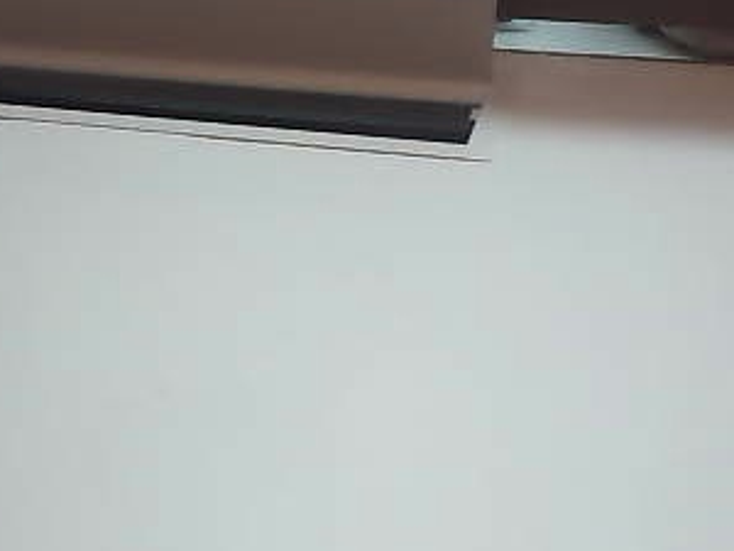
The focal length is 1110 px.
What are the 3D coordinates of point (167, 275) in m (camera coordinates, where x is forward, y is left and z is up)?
(0.414, 0.074, 0.000)

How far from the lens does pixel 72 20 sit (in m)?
0.628

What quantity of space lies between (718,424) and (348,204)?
193mm

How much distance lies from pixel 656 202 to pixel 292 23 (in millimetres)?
232

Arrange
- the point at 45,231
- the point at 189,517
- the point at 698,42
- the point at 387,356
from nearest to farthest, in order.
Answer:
the point at 189,517 < the point at 387,356 < the point at 45,231 < the point at 698,42

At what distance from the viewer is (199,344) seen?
1.211ft

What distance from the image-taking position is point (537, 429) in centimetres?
32.5

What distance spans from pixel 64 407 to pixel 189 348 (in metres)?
0.048

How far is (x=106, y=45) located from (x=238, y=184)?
0.191m

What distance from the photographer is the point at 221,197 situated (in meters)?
0.473

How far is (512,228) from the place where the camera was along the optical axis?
0.444m

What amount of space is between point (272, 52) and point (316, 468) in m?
0.348

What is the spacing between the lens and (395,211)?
458 millimetres

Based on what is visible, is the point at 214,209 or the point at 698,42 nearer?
the point at 214,209

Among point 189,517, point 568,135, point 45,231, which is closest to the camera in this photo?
point 189,517

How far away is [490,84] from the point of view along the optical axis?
588 mm

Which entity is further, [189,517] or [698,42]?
[698,42]

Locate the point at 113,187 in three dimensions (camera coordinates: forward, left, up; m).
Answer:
(0.485, 0.109, 0.038)

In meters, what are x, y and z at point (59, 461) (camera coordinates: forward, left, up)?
(0.314, 0.087, -0.053)

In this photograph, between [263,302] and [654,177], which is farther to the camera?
[654,177]

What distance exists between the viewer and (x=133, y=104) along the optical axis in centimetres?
57.2

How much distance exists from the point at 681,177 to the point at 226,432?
25.6 cm

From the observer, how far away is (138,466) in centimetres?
31.1
